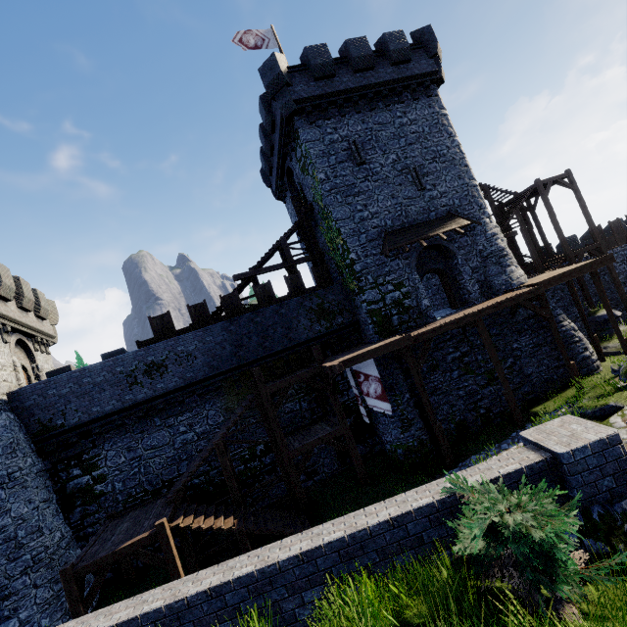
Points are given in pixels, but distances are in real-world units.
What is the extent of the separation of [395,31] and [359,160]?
8.36 m

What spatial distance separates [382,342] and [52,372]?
19.4 meters

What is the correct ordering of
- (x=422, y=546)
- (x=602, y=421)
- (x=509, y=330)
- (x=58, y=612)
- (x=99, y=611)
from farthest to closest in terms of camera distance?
(x=509, y=330), (x=58, y=612), (x=602, y=421), (x=99, y=611), (x=422, y=546)

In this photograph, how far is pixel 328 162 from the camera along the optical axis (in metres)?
18.1

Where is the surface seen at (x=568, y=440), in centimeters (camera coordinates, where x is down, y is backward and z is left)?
(203, -500, -407)

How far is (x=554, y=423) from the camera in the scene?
563 centimetres

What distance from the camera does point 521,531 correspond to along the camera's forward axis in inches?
125

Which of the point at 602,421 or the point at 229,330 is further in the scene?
the point at 229,330

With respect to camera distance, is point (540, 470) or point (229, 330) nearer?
point (540, 470)

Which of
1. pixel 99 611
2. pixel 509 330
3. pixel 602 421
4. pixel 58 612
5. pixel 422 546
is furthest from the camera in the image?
pixel 509 330

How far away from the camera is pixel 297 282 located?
19828mm

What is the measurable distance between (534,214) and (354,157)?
1931 cm

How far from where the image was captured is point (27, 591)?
1181 centimetres

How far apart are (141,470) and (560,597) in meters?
17.5

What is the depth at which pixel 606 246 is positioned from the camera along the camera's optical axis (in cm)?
2492

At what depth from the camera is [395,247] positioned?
17.3 meters

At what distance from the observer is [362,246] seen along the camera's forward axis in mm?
17766

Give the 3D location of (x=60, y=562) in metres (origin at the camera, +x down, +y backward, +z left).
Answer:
(10.17, -12.79, 10.33)

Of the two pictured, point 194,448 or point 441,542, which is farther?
point 194,448

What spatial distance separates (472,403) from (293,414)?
31.8 ft

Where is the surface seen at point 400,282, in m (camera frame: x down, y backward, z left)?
(-1.76, -17.84, -4.93)

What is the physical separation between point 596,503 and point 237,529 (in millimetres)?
11408

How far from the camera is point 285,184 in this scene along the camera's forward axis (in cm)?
2488
